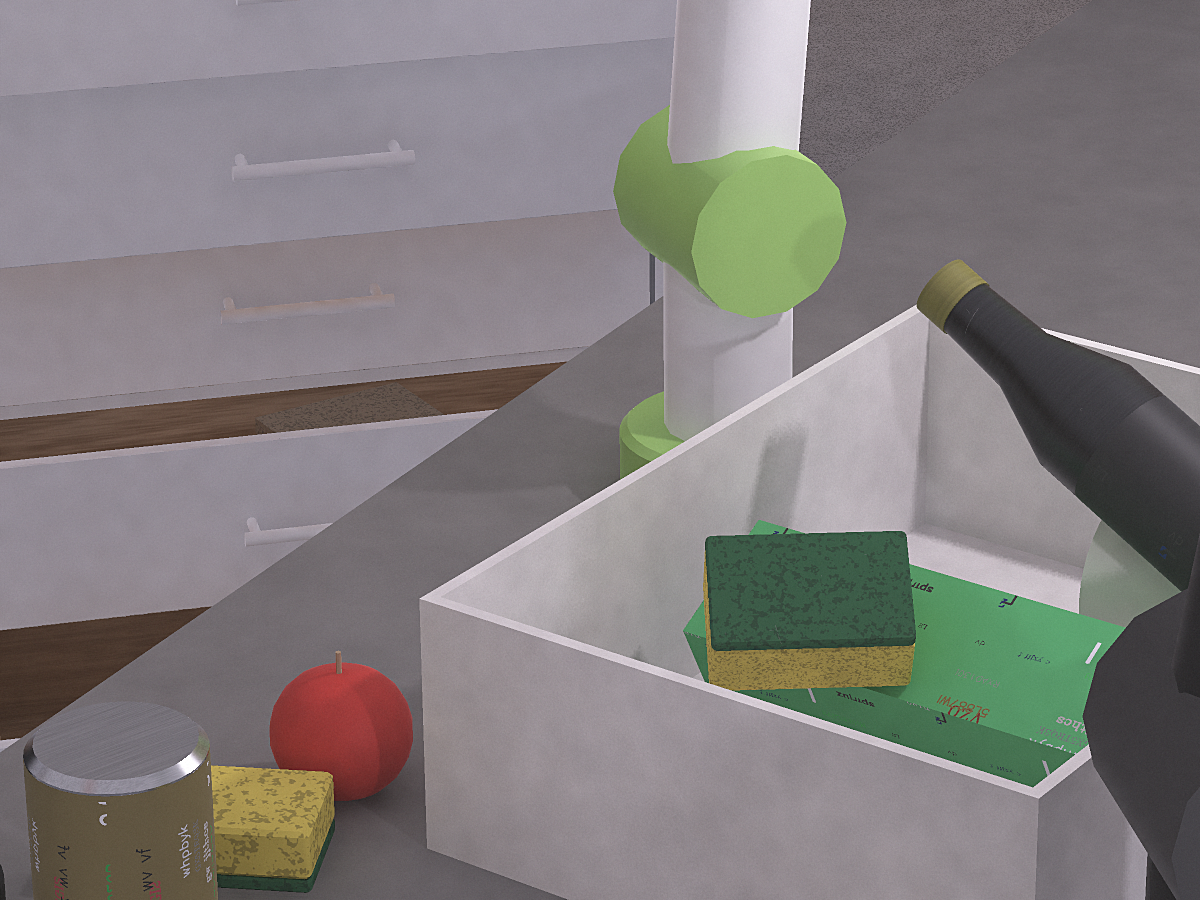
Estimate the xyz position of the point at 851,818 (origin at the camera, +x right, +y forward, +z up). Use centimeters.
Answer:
(9.9, 168.6, -14.6)

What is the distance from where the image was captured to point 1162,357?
7.602 feet

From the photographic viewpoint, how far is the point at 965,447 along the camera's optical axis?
2.090m

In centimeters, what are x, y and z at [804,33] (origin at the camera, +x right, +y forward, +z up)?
(9.9, 206.5, 20.2)

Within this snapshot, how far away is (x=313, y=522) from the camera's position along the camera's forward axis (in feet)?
10.848

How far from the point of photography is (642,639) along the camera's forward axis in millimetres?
1929

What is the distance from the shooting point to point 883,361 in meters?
2.049

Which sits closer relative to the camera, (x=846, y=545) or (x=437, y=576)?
(x=846, y=545)

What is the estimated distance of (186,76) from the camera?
3.039 metres

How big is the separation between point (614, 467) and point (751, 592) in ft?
1.305

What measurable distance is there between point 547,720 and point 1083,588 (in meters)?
0.302

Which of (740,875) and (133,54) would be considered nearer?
(740,875)

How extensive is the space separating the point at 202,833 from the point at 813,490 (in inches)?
17.18

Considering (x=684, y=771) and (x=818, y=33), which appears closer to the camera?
(x=684, y=771)

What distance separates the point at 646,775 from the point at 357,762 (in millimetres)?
160

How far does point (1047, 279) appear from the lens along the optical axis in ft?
7.942

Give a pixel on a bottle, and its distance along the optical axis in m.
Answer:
(1084, 420), 1.885 m

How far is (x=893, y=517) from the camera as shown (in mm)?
2094
